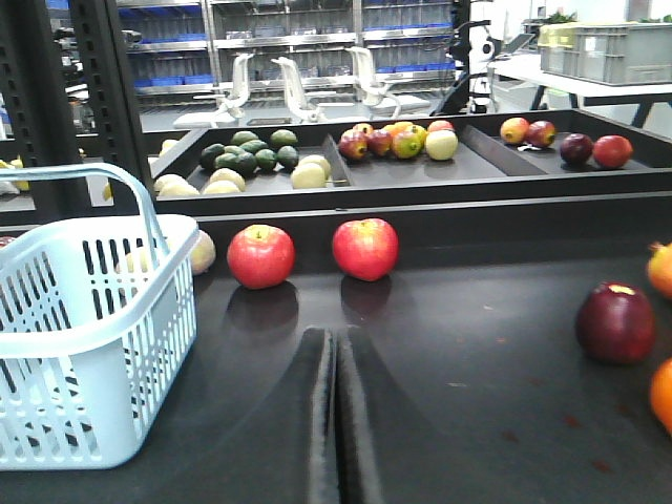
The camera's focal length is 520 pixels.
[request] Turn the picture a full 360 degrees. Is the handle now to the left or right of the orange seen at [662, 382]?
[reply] left
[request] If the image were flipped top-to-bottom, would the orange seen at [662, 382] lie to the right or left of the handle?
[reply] right
